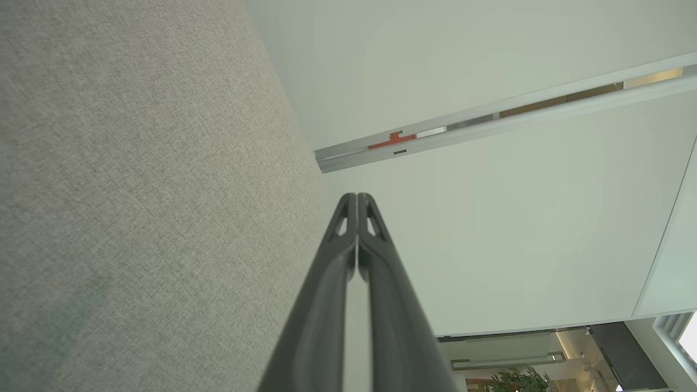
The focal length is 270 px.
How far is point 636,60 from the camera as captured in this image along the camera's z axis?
0.566 m

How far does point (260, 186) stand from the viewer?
27.5 centimetres

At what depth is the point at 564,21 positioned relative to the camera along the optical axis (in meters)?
0.550

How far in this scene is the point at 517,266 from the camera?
2.972 ft

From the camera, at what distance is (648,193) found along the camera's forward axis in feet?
2.338

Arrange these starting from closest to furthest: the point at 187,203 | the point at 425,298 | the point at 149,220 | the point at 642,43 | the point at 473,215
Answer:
1. the point at 149,220
2. the point at 187,203
3. the point at 642,43
4. the point at 473,215
5. the point at 425,298

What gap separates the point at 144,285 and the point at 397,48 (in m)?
0.641

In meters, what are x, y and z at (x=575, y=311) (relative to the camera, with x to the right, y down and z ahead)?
(0.849, 0.475, 0.962)

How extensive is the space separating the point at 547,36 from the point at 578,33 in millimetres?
64

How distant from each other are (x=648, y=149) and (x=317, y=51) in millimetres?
887

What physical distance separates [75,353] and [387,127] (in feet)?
2.247

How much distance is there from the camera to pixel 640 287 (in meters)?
0.890

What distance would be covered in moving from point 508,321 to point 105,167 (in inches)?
52.29

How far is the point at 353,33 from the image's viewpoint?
0.609 meters

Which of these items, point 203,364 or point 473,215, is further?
point 473,215

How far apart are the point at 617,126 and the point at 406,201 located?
56.4 cm

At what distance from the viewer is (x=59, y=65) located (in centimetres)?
13.2

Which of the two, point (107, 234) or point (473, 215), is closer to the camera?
point (107, 234)

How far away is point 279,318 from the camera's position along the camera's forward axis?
259 mm

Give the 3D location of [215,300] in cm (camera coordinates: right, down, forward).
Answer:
(-10.0, 8.6, 19.6)

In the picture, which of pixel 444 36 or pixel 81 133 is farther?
pixel 444 36

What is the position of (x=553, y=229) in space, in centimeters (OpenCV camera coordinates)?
(63.6, 13.7, 81.3)

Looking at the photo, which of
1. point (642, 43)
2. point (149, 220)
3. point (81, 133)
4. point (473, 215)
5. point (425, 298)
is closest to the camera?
point (81, 133)
